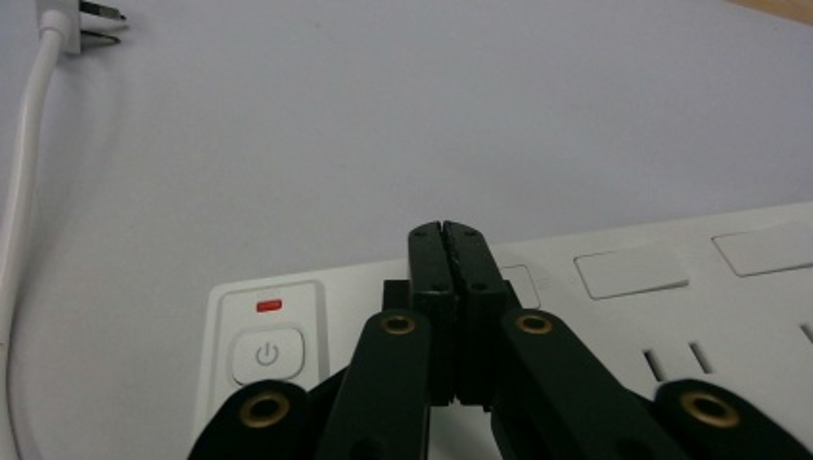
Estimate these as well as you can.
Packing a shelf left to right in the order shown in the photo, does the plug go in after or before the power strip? before
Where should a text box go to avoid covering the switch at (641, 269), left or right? left
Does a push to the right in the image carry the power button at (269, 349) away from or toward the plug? away from
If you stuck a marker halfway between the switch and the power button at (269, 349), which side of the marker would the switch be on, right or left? right
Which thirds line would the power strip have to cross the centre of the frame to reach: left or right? left
